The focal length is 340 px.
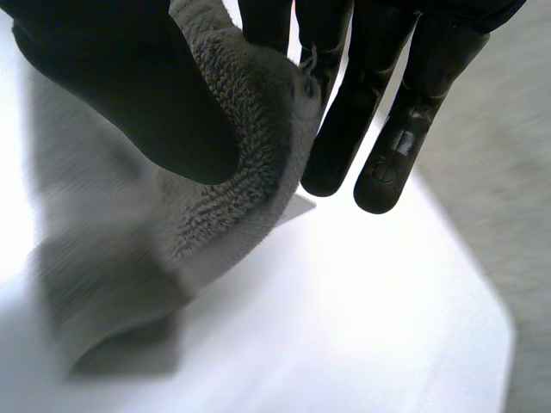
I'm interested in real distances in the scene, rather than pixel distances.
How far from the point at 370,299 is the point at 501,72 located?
17.49 inches

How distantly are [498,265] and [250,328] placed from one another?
563 millimetres

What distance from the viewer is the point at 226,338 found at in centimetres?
26.5

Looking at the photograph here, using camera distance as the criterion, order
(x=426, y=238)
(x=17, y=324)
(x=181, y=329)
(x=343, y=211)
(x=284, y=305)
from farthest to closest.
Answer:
(x=426, y=238), (x=343, y=211), (x=284, y=305), (x=181, y=329), (x=17, y=324)

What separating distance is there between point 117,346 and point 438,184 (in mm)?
626

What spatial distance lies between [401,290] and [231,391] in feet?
0.947

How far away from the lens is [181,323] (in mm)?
248

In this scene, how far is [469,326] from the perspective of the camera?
52.2 centimetres

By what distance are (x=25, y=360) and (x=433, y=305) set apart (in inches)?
18.70

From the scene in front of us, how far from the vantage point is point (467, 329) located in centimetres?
51.0

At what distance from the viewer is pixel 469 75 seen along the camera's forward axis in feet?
1.893

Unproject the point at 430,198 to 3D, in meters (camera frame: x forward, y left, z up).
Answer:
(0.663, -0.309, 0.010)

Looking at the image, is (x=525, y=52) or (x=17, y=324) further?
(x=525, y=52)

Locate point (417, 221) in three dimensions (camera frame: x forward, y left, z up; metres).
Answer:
(0.583, -0.249, -0.031)

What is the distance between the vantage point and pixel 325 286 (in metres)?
0.362

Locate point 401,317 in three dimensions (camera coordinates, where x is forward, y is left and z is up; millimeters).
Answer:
(421, -161, -142)

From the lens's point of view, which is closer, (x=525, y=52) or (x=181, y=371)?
(x=181, y=371)

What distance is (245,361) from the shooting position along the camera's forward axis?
0.265m

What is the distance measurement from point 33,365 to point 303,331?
208 millimetres

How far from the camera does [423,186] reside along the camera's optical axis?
0.670m

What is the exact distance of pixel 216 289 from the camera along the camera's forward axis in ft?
0.915

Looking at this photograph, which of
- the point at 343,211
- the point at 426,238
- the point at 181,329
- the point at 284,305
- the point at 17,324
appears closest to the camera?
the point at 17,324

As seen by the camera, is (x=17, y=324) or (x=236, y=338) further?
(x=236, y=338)
